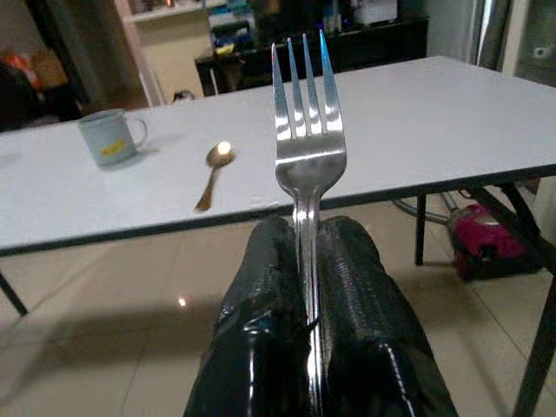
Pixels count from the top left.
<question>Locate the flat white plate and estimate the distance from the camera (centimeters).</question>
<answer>flat white plate not found</answer>
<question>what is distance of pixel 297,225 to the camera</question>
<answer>10.3 cm</answer>
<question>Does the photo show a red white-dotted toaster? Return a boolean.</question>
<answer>false</answer>
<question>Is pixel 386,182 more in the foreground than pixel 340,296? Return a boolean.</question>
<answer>false</answer>
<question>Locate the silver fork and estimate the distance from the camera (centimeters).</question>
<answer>304,130, 12.8 cm</answer>
